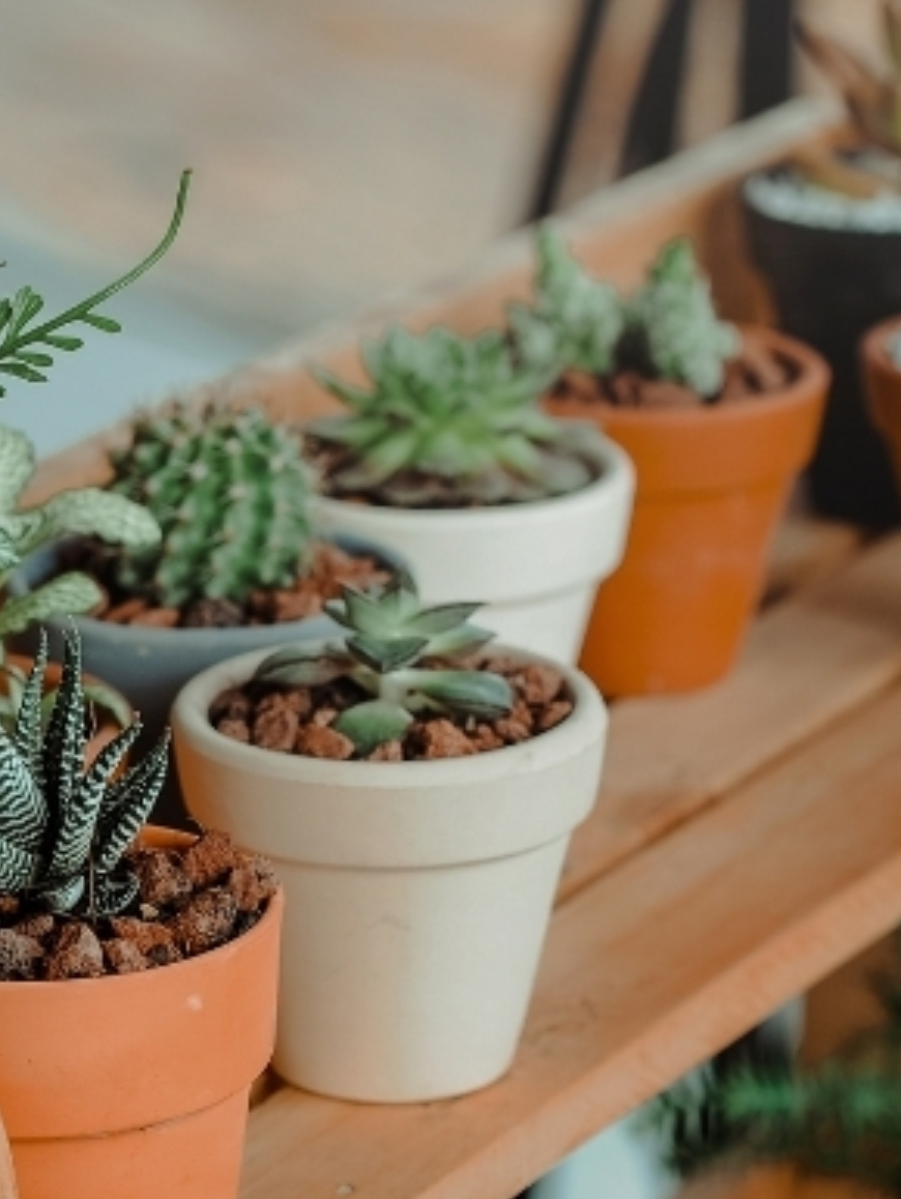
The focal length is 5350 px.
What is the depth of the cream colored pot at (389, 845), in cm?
131.5
